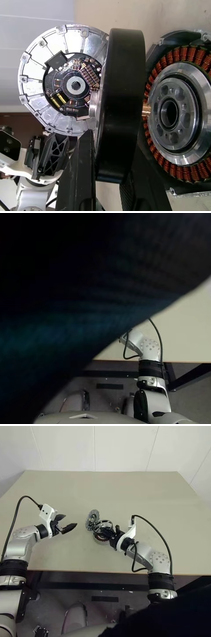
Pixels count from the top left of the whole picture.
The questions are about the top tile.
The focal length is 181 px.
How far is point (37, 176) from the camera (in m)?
0.220
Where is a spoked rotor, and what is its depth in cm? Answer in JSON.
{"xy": [119, 104], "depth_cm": 5.9}
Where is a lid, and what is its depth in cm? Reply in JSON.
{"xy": [62, 79], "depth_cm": 13.7}
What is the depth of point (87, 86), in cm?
14.0
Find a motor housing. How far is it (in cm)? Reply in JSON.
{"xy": [185, 113], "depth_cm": 10.7}
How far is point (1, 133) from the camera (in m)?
0.247
